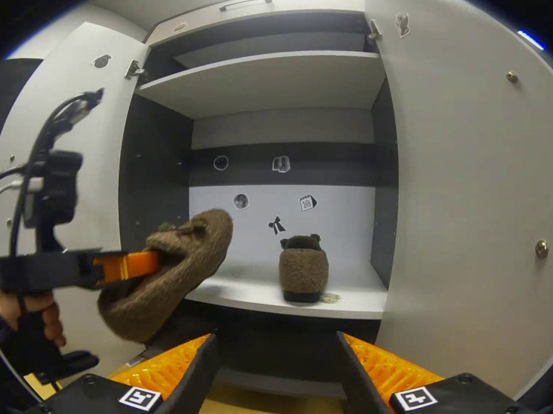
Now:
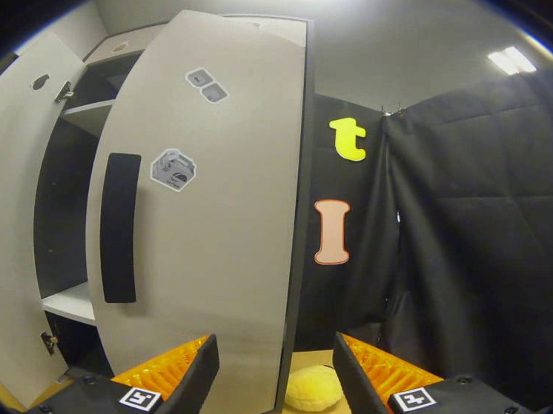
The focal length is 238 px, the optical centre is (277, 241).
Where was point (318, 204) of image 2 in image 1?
hidden
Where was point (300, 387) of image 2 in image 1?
hidden
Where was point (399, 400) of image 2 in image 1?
on the gripper
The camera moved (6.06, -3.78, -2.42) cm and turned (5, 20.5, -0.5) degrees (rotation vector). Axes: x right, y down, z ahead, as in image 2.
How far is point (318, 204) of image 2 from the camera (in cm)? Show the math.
In image 1: hidden, so can't triangulate
Estimated depth ~ 108.9 cm
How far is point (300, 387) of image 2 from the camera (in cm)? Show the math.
In image 1: hidden, so can't triangulate
Estimated depth ~ 50.8 cm
